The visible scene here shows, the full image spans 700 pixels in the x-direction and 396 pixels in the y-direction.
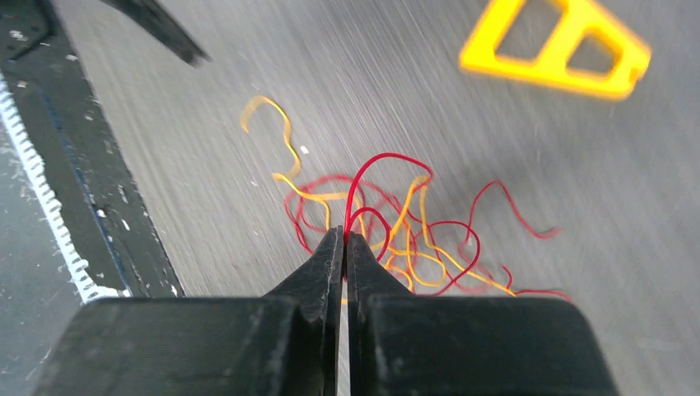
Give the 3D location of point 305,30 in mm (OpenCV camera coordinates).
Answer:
(-44, -160, 337)

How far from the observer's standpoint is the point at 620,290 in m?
0.291

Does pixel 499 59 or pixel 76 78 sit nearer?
pixel 499 59

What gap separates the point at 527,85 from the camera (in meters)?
0.298

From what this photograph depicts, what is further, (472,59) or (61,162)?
(61,162)

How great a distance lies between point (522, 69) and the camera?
0.284 meters

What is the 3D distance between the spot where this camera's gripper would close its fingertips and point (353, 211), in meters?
0.187

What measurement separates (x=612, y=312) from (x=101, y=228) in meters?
0.512

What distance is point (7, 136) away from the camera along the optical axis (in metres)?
0.419

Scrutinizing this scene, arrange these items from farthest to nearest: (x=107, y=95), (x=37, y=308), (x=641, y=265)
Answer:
(x=37, y=308) → (x=107, y=95) → (x=641, y=265)

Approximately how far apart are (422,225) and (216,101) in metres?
0.239

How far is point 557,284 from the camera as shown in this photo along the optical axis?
0.989ft

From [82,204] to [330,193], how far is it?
29.0 cm

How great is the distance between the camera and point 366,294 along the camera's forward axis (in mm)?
83

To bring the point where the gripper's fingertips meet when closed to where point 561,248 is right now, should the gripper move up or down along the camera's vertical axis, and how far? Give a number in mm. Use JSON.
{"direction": "down", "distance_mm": 25}

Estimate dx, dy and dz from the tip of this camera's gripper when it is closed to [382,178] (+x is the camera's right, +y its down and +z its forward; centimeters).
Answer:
(3.1, -3.6, 18.0)

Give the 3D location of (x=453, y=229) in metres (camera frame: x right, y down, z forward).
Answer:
(0.090, 0.027, 0.318)

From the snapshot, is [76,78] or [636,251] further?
[76,78]

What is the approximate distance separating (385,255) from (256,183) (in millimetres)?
146

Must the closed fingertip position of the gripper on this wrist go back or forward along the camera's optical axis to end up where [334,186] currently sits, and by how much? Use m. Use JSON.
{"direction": "forward", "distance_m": 0.190}

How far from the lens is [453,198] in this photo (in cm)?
31.6

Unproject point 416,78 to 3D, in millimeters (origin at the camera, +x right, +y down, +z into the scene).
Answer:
(57, -107, 318)

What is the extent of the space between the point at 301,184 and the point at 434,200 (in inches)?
4.98

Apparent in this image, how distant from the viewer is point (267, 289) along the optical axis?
36.1 centimetres

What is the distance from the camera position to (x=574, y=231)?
29.6 centimetres

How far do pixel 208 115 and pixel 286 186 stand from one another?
111 mm

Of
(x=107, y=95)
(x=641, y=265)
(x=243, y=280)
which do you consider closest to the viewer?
(x=641, y=265)
